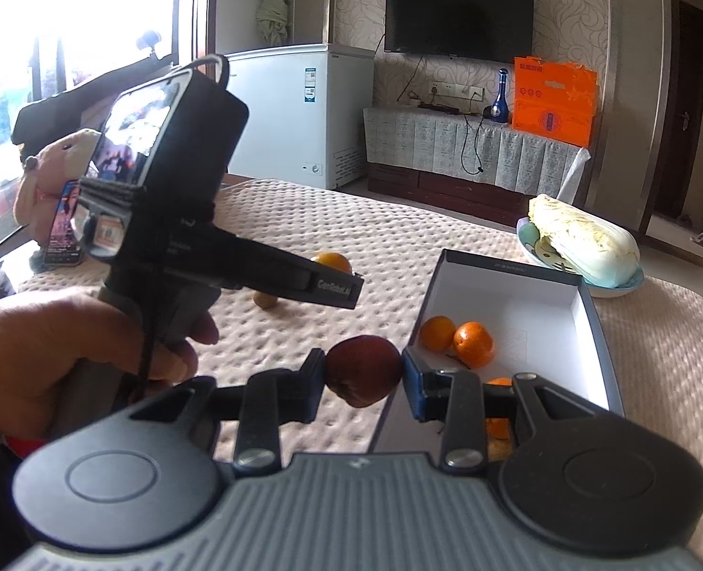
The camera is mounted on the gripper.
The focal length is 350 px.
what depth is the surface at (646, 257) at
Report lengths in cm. The depth is 159.5 cm.
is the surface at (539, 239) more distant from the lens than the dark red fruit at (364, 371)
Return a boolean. True
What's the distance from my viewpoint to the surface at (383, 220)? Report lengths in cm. Roughly 56.6 cm.
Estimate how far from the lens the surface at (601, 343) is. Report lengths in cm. Roughly 25.9 cm.
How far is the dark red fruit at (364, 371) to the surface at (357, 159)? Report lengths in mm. 2175 mm or so.
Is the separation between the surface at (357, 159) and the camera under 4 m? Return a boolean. True
